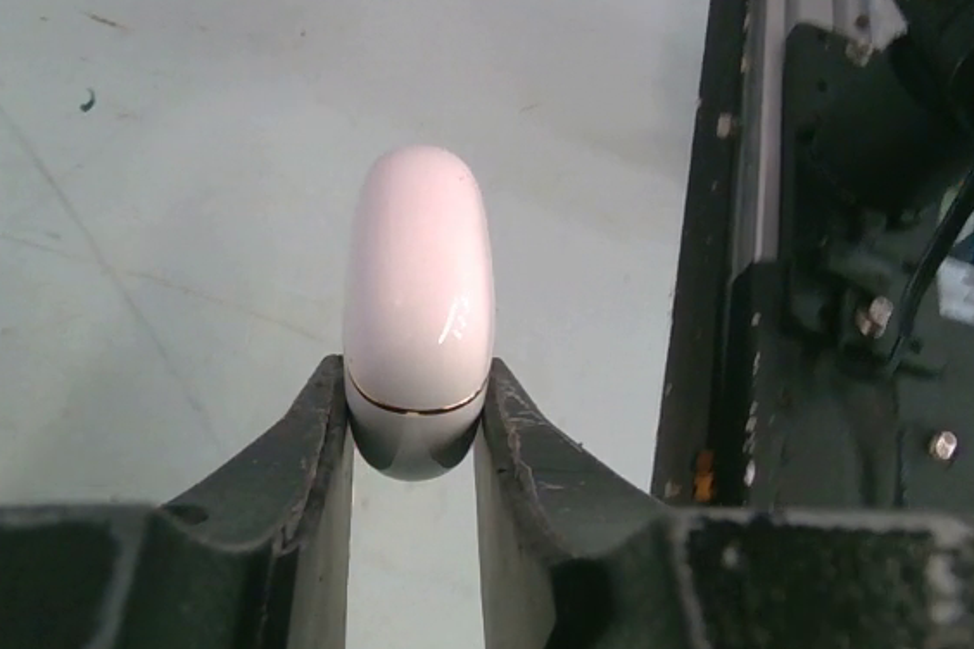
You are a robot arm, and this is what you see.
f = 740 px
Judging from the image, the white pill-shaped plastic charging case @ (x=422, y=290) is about 2 inches long.
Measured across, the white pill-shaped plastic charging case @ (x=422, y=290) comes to 1 inch.
